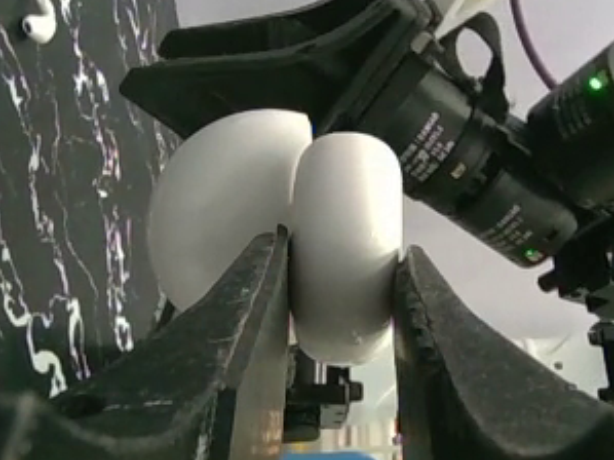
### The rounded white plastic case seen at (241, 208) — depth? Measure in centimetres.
The rounded white plastic case seen at (241, 208) sits about 16 cm away.

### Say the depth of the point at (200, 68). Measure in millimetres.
Around 324 mm.

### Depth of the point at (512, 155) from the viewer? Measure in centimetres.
Estimated at 36 cm.

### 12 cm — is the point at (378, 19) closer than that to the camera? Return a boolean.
false

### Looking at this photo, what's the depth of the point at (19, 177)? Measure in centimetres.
Maybe 41 cm.

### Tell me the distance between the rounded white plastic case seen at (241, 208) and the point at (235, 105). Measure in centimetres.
Approximately 18 cm.

